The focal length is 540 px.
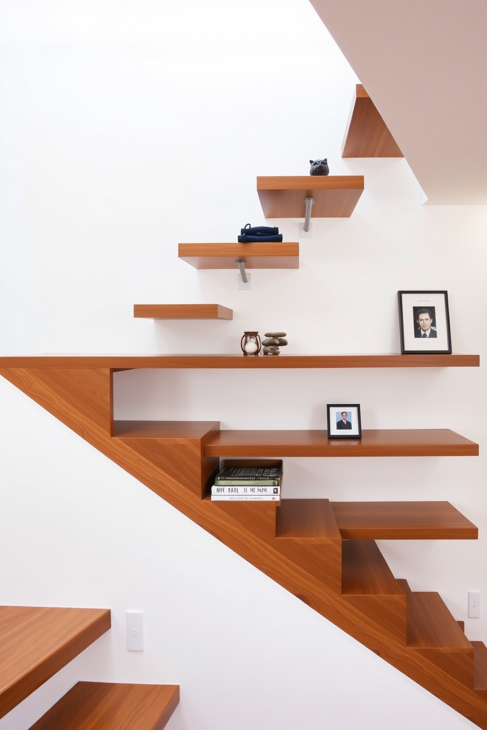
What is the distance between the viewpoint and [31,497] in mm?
2092

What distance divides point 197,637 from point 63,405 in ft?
3.34

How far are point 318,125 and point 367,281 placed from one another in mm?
704

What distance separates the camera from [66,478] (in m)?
2.08

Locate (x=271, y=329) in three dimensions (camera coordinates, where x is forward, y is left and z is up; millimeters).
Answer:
(2348, -124, 156)

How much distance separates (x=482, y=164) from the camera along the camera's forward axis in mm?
1804

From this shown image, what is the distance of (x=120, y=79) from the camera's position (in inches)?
92.5

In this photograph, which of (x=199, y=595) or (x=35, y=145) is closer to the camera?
(x=199, y=595)

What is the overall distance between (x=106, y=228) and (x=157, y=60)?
760 mm

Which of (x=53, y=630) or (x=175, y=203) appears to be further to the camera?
(x=175, y=203)

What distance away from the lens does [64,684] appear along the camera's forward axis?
6.75 feet

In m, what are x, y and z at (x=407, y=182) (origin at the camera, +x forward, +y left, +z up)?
(2.31, -0.71, 0.79)

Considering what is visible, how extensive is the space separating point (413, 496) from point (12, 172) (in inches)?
90.7

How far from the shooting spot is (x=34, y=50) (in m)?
2.36

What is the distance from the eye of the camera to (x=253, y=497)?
201 cm

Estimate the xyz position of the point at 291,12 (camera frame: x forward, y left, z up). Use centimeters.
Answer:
(227, -20, 150)

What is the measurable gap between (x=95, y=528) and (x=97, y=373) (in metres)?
0.60

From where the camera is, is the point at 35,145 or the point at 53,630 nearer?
the point at 53,630

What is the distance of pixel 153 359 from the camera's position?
6.70 feet

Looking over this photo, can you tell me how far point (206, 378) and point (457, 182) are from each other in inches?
50.3

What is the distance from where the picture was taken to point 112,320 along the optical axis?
2.40m
